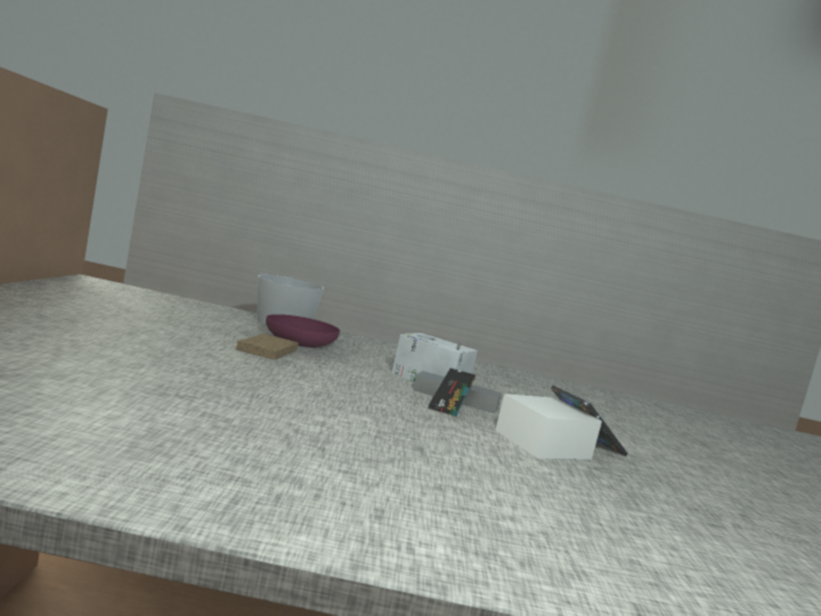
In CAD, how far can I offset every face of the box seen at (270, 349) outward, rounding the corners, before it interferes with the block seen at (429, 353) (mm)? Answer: 158
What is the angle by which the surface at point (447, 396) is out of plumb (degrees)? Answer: 71
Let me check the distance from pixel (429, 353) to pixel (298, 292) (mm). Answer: 304
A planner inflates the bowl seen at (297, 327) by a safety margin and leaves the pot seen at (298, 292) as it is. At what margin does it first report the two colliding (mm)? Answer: 12
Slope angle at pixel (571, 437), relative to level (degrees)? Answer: 90
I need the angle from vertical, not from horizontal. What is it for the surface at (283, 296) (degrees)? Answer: 8
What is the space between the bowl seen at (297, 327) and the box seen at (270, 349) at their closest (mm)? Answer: 12
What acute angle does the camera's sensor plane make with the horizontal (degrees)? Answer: 83
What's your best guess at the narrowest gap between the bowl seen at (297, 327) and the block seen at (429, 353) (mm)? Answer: 123
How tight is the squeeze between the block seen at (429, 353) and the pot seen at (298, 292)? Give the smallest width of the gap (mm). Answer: 233
